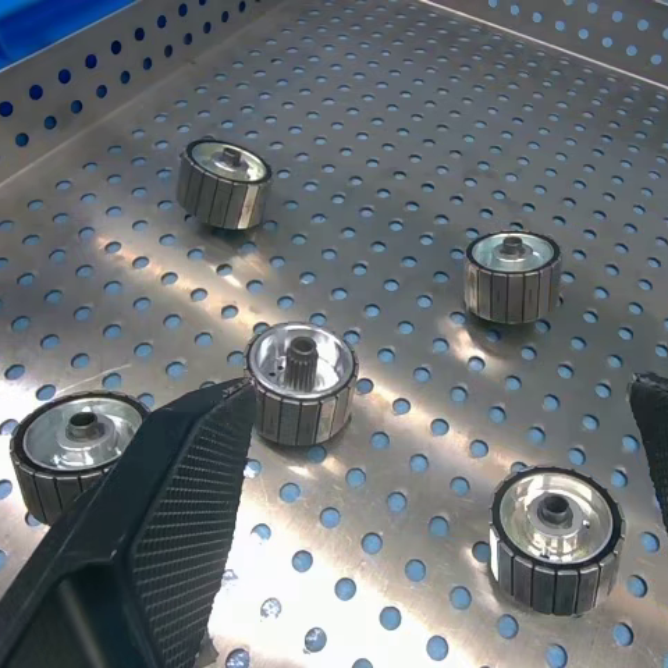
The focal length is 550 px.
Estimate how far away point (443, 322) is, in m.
0.236
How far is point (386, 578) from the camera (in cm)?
17.4
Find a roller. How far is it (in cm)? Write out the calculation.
Pixel: (554, 535)
Edges: (547, 613), (561, 469)
Size in the image = √((561 - 547)² + (613 - 469)²) = 145 px
Actual size ≈ 4.3 cm
Depth = focal length · actual size / size in the image = 550 · 4.3 / 145 = 16.3 cm
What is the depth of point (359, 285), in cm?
24.4
